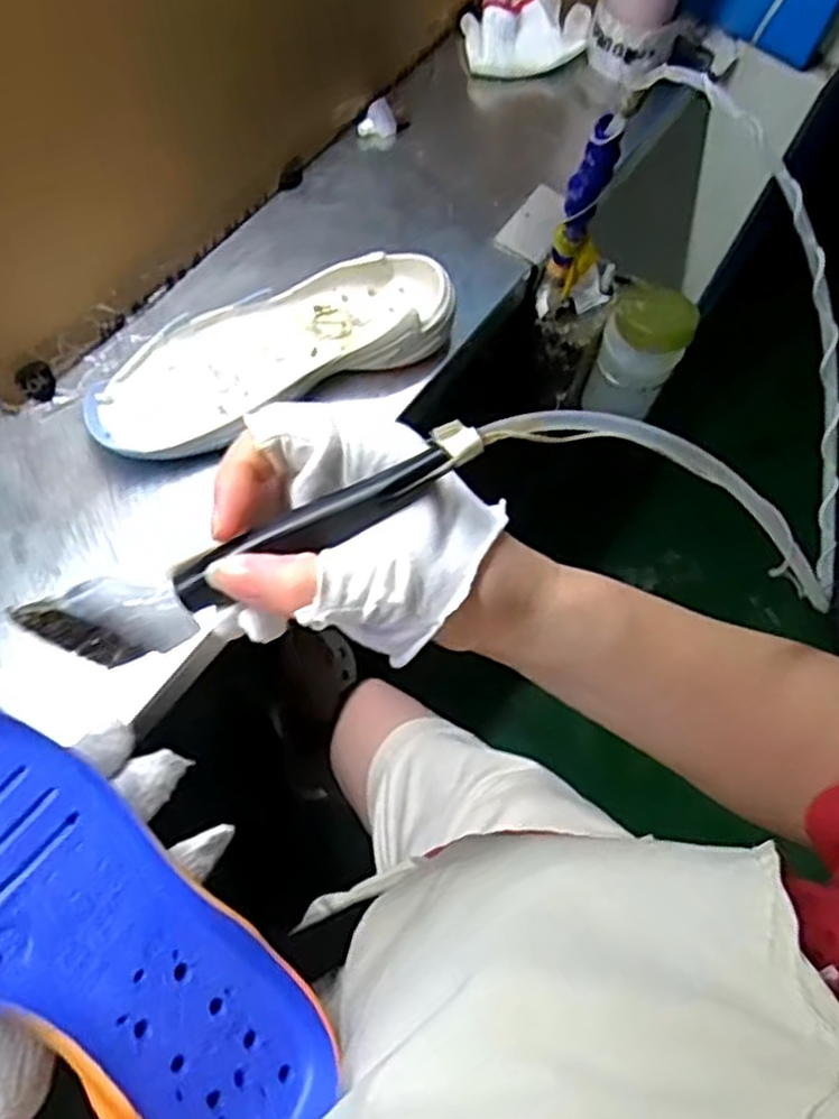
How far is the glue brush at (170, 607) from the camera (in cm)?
27.9
